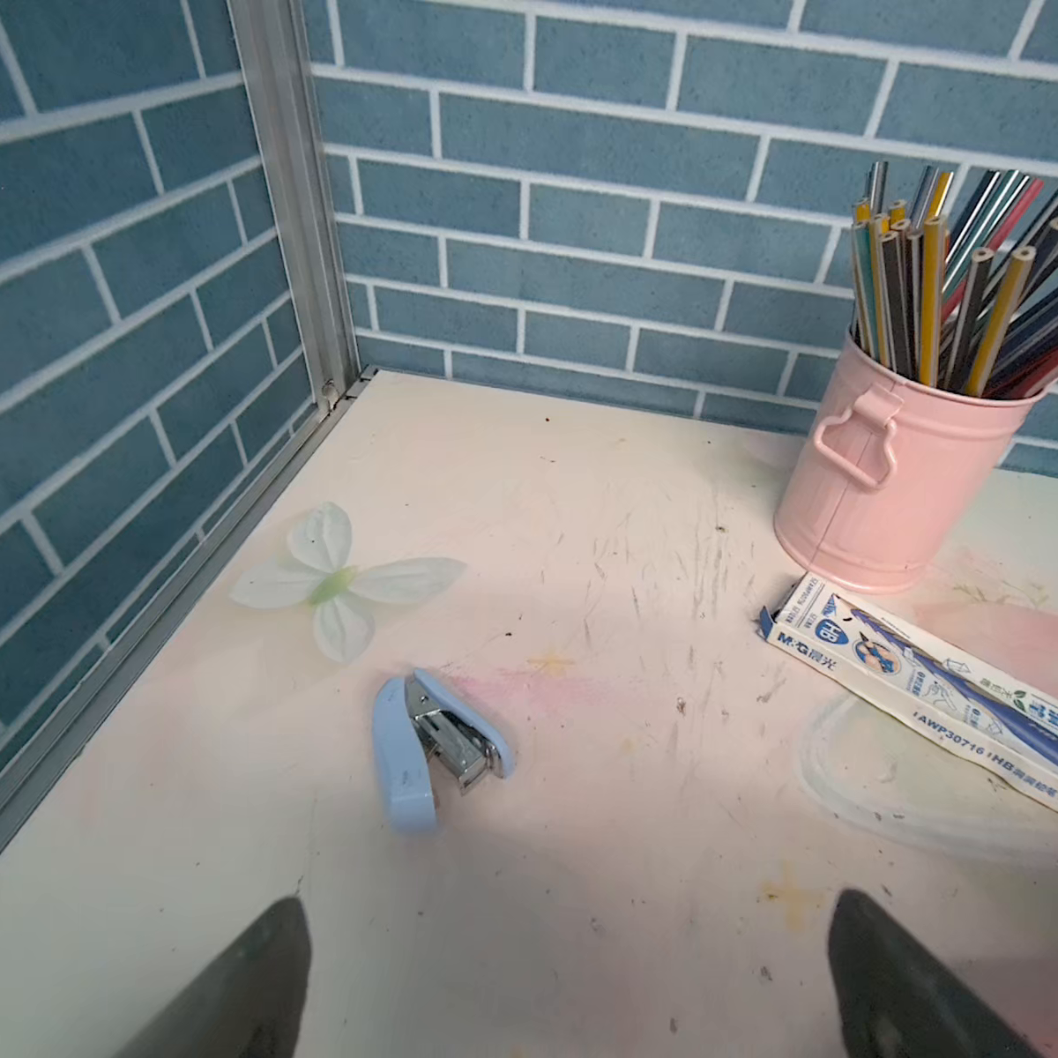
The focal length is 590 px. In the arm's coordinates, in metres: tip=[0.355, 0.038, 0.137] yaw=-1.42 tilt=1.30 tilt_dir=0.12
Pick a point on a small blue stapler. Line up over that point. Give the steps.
Small blue stapler: pixel (428, 750)
Spot straight below the gripper: below the picture
Error right in the picture ~ -0.041 m
Error up in the picture ~ 0.101 m
Picture right, in the arm's axes = (cos(yaw), sin(yaw)) = (cos(-1.42), sin(-1.42)) = (0.150, -0.989)
Picture up, in the arm's axes = (-sin(yaw), cos(yaw)) = (0.989, 0.150)
Move = error right * picture right + error up * picture up = -0.041 * (0.150, -0.989) + 0.101 * (0.989, 0.150) = (0.094, 0.056) m
Target = tip + move = (0.355, 0.038) + (0.094, 0.056) = (0.449, 0.094) m
Distance to move = sqrt(0.094**2 + 0.056**2) = 0.109 m
Lined up already (within 0.02 m)? 0.109 >= 0.02, so no
